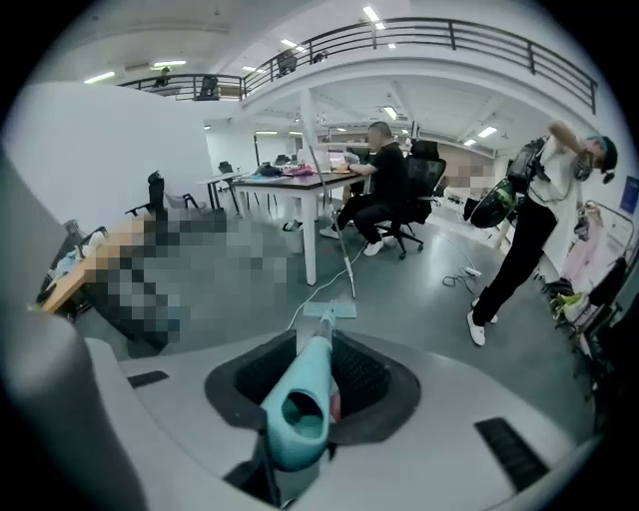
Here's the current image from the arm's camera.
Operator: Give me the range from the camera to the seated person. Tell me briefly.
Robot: About 110.3 cm.
